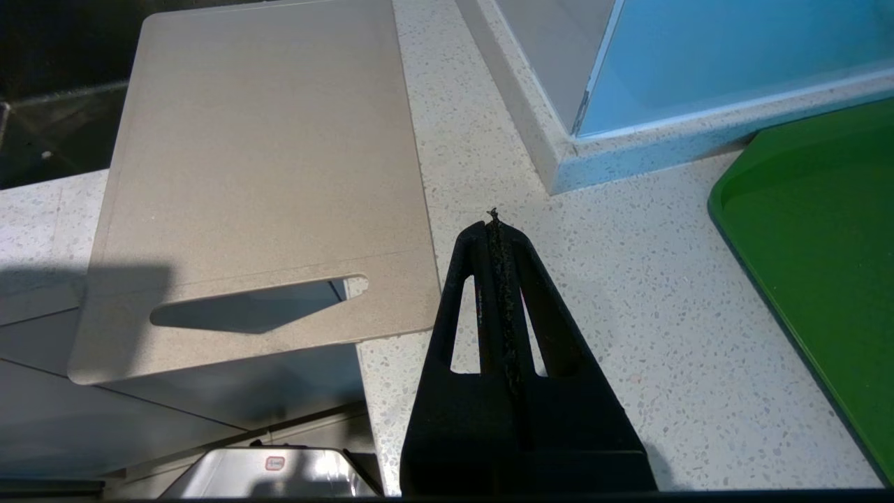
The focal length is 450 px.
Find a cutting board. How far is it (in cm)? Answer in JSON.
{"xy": [265, 198], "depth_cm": 34.8}
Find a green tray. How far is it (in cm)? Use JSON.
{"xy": [802, 194], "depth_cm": 37.4}
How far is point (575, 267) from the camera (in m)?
0.323
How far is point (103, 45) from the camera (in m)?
0.600
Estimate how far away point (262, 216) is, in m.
0.340
